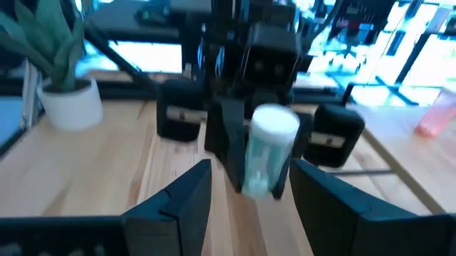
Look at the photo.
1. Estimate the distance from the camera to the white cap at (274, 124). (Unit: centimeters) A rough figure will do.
12 centimeters
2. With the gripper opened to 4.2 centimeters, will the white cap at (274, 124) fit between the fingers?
Yes
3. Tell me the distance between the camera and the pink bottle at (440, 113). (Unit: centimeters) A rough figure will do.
27 centimeters
